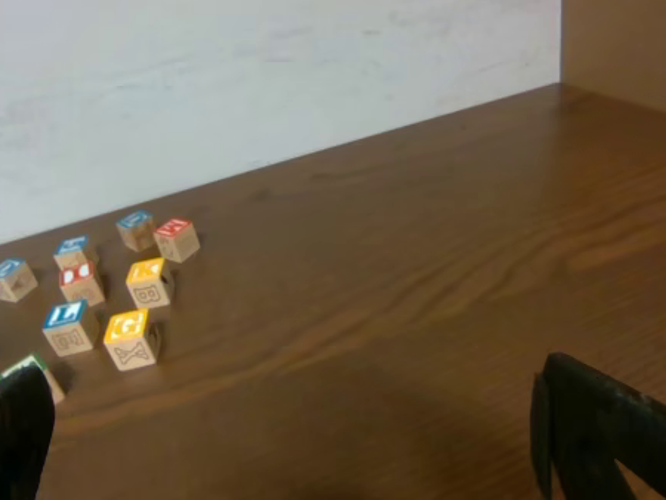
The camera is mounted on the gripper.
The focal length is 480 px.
Which direction and how far sideways to align the fingertips with the cube seen at (70, 327)? Approximately 16.7 centimeters to the left.
What is the projected distance from the fingertips to the cube seen at (70, 327) along the approach direction? The cube seen at (70, 327) is 23.2 centimeters ahead.
